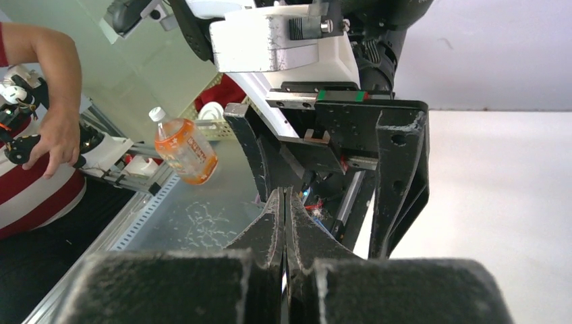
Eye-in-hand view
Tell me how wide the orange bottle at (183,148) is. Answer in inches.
4.0 in
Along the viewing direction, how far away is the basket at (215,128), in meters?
0.776 m
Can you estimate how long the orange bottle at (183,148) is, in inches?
7.9 in
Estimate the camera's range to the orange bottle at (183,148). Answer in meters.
0.639 m
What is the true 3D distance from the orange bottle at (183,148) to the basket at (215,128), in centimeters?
15.4 cm
